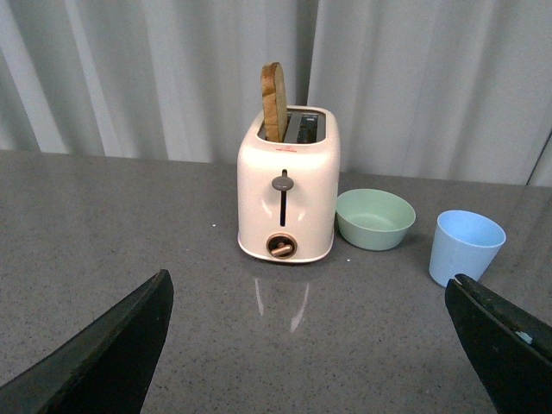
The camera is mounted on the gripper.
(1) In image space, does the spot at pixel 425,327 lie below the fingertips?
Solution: Yes.
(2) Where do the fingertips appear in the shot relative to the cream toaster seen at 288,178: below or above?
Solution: The fingertips appear below the cream toaster seen at 288,178 in the shot.
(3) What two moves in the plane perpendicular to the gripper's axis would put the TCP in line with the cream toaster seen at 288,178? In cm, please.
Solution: It's 0.6 cm to the right and 8.7 cm down in the gripper's frame.
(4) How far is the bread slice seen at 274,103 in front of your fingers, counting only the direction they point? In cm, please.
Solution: The bread slice seen at 274,103: 34.5 cm.
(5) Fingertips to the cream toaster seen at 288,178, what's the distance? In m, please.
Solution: 0.278 m away.
